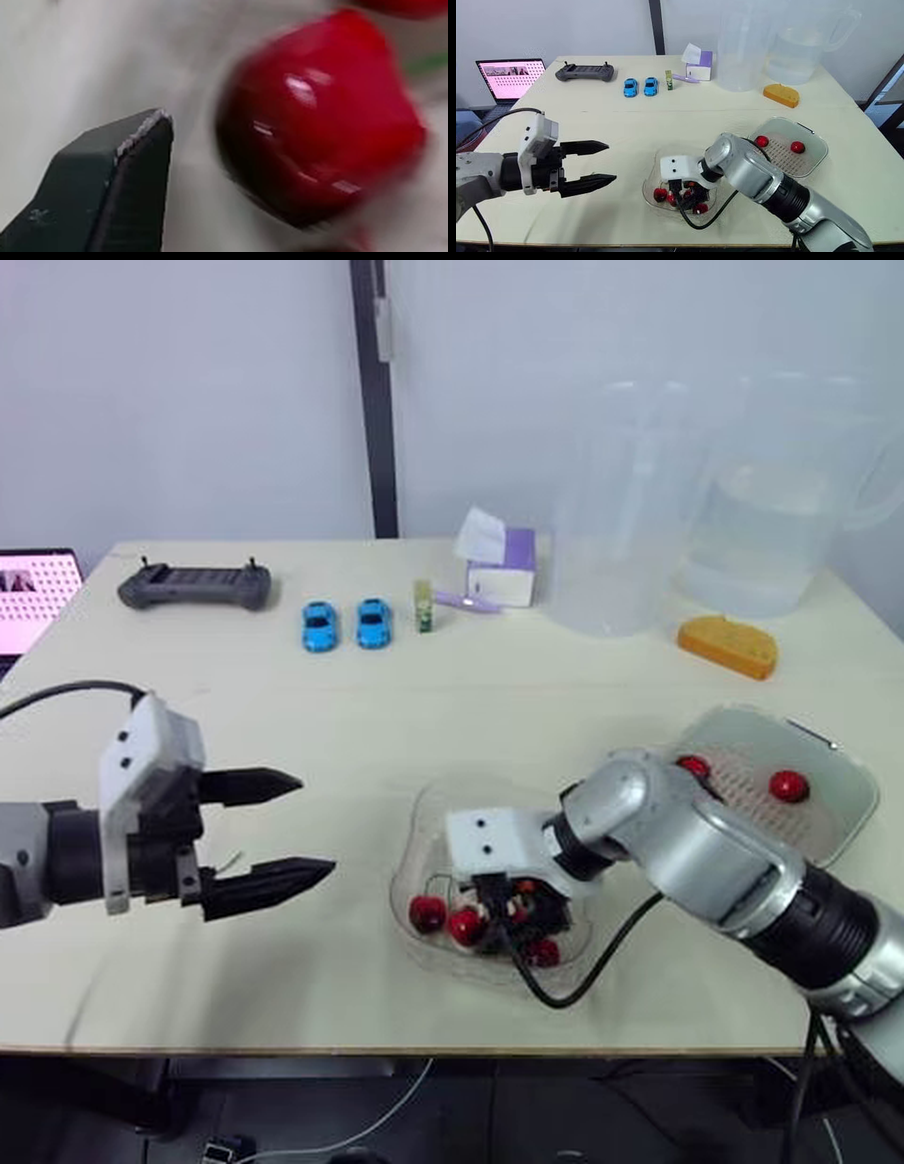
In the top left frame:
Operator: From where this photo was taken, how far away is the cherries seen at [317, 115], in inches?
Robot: About 3.6 inches from the camera.
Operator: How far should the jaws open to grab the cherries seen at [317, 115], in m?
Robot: Probably around 0.029 meters.
